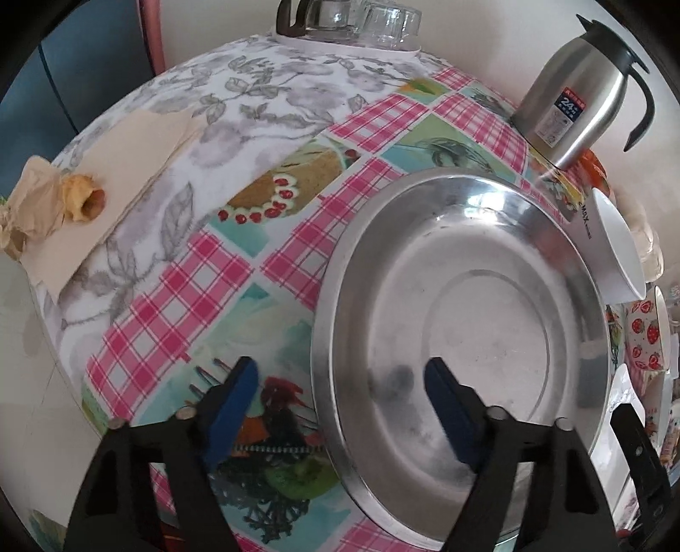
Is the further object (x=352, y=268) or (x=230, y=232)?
(x=230, y=232)

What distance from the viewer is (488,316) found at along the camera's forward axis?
0.484ft

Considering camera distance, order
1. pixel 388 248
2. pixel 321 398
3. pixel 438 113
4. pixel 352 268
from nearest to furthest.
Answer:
pixel 321 398
pixel 352 268
pixel 388 248
pixel 438 113

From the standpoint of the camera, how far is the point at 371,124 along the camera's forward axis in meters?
0.196

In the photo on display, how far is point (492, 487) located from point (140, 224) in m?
0.219

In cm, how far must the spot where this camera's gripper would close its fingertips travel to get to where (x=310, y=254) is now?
6.0

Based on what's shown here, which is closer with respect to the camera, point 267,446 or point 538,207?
point 267,446

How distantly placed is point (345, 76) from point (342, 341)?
0.983 feet

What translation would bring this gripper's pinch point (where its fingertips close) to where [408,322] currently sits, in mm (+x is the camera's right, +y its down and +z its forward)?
(38, -18, 8)

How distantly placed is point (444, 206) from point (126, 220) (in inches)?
8.79

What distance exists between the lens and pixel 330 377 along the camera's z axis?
9.2cm

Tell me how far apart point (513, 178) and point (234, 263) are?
26.6 centimetres

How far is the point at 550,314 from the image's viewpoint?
0.157 metres

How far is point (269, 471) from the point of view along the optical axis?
0.099 meters

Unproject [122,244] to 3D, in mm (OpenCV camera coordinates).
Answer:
(-149, -33, 131)

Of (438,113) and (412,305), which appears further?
(438,113)

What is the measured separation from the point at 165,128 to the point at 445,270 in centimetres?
26.2

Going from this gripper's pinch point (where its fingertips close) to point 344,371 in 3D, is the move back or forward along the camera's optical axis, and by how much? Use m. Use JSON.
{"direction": "back", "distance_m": 0.022}

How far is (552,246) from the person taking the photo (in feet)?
0.516

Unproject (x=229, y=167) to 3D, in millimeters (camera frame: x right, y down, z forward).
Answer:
(-78, -89, 161)

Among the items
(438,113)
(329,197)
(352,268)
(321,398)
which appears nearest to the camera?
(321,398)

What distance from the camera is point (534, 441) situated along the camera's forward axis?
5.2cm

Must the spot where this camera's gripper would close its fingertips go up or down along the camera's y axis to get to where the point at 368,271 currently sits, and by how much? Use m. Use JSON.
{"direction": "up", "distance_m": 0.045}

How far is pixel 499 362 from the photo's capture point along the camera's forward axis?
0.138 m

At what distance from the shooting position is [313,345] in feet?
0.317

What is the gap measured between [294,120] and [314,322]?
7.15 inches

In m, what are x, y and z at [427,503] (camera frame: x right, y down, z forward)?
(0.046, 0.110, 0.097)
